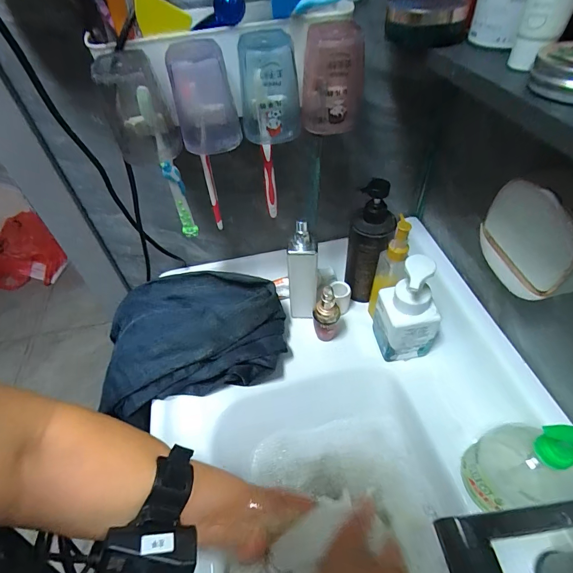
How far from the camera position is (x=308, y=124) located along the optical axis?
1.196ft

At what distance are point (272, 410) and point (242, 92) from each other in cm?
41.0

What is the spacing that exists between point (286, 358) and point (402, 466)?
0.22m

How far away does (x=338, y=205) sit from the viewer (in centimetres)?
57.3

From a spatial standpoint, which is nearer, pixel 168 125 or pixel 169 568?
pixel 169 568

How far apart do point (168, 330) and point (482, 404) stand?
1.429ft

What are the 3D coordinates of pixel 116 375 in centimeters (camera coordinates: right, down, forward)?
(-22.8, 12.0, 46.5)

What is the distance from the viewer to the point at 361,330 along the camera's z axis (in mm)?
556

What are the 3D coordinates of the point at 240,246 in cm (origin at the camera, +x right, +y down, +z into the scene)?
(-8.2, -7.2, 62.3)

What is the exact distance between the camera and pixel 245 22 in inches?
12.96

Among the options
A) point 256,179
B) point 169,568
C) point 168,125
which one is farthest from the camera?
point 256,179

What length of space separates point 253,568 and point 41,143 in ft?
1.84

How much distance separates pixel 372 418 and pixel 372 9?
52.7 centimetres

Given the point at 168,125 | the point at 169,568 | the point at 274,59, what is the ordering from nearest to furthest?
the point at 169,568
the point at 274,59
the point at 168,125

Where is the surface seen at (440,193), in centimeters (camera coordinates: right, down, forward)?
(25.0, -15.2, 56.4)

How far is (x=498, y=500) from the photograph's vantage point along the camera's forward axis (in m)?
0.36

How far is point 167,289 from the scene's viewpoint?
1.808 ft

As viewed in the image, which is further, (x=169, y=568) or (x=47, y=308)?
(x=47, y=308)

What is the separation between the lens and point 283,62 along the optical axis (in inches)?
11.62

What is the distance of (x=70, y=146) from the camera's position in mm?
447

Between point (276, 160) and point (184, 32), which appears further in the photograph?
point (276, 160)

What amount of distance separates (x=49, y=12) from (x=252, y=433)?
0.53 metres

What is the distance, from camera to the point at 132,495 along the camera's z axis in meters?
0.28
